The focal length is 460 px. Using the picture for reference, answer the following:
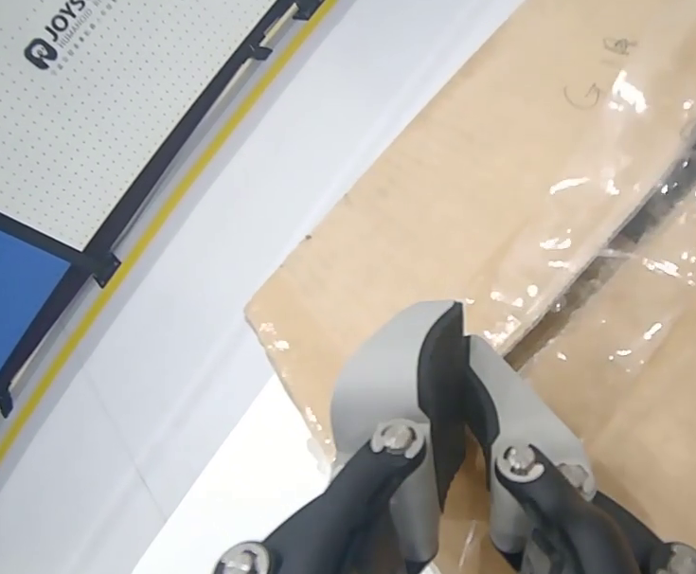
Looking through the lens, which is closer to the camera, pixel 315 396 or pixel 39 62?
pixel 315 396

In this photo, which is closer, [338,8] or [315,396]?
[315,396]

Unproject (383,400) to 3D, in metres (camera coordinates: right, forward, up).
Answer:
(0.008, 0.100, -0.025)

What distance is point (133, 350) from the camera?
1827 mm

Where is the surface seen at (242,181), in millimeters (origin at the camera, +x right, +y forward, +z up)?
(-390, 1905, 399)

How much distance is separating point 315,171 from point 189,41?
0.888m

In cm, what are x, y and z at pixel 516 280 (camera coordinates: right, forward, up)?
(5.2, 13.6, 0.3)

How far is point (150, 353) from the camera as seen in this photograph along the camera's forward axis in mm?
1760

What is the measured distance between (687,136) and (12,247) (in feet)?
7.708

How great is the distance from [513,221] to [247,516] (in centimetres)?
34.1

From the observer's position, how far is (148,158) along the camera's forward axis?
2160mm

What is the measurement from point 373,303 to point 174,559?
36.8 cm

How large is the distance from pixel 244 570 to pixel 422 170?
15.3 cm

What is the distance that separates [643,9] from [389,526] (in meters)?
0.188

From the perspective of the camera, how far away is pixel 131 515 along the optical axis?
145.1 centimetres

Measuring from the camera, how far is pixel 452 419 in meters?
0.111

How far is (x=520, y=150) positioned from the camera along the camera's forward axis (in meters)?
0.158

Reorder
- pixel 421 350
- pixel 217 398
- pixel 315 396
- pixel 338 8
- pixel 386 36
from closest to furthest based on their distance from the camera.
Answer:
pixel 421 350 < pixel 315 396 < pixel 217 398 < pixel 386 36 < pixel 338 8

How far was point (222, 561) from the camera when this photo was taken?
0.075 metres

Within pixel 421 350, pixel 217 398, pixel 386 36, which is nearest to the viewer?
pixel 421 350

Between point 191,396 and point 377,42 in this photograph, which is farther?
point 377,42

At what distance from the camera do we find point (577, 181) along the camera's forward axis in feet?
0.452

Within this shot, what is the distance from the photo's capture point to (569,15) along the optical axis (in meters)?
0.175
